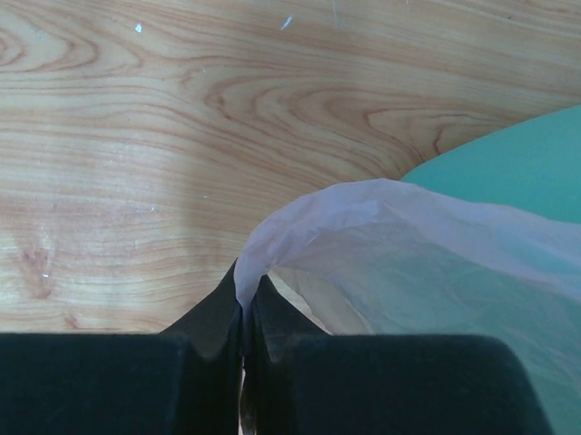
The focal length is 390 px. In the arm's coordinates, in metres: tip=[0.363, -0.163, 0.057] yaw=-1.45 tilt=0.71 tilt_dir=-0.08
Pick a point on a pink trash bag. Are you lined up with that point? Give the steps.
Pink trash bag: at (419, 263)
Going straight down, the gripper lands at: (232, 242)
Gap right in the image ~ 0.096 m
Gap up in the image ~ -0.011 m
Image right, in the arm's axes = (cos(yaw), sin(yaw)) = (cos(-1.45), sin(-1.45)) = (0.121, -0.993)
Image up, in the arm's axes = (-sin(yaw), cos(yaw)) = (0.993, 0.121)
Move = gap right * image right + gap up * image up = 0.096 * (0.121, -0.993) + (-0.011) * (0.993, 0.121) = (0.001, -0.097) m
Goal = tip + move = (0.363, -0.163) + (0.001, -0.097) = (0.364, -0.260) m
Length of the move = sqrt(0.001**2 + (-0.097)**2) = 0.097 m
Lined up (within 0.02 m)? 0.097 >= 0.02, so no
